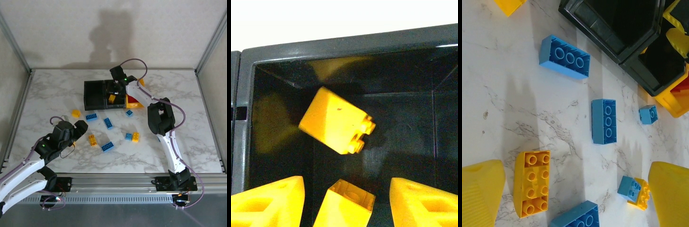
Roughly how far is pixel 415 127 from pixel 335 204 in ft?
0.27

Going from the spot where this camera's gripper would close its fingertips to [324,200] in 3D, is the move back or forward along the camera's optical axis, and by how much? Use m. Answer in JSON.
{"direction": "forward", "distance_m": 0.031}

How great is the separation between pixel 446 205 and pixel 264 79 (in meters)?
0.10

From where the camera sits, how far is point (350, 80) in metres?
0.12

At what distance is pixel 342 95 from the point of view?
16.0cm

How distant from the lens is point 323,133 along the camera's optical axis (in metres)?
0.13

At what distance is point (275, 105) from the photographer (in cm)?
11.3

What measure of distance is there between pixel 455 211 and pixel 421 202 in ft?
0.04

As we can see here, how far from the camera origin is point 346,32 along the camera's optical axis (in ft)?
0.56

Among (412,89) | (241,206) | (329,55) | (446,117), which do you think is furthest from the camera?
(412,89)

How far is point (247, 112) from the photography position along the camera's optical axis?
0.306 feet

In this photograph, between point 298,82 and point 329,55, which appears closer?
point 329,55

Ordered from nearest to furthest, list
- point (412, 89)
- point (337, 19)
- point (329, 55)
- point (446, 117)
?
1. point (329, 55)
2. point (446, 117)
3. point (412, 89)
4. point (337, 19)

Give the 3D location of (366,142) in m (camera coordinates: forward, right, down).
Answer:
(0.153, 0.018, 0.024)

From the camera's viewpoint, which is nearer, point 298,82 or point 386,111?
point 298,82

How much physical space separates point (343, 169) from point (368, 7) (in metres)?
0.14

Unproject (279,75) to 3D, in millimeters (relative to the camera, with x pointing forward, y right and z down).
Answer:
(112, -39, -23)

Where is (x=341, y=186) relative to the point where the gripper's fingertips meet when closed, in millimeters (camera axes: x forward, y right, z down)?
(47, -4, 18)

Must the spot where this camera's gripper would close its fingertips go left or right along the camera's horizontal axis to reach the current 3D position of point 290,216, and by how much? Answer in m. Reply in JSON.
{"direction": "left", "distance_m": 0.023}

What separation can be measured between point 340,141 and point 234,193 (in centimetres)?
6.6

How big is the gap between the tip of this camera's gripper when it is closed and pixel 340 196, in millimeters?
35

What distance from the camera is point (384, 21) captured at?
0.16m

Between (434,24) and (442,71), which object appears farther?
(434,24)

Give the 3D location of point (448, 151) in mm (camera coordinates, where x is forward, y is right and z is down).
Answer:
(109, 62, 22)

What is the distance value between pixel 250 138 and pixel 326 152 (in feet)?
0.25

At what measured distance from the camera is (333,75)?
113 mm

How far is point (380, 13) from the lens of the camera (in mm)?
165
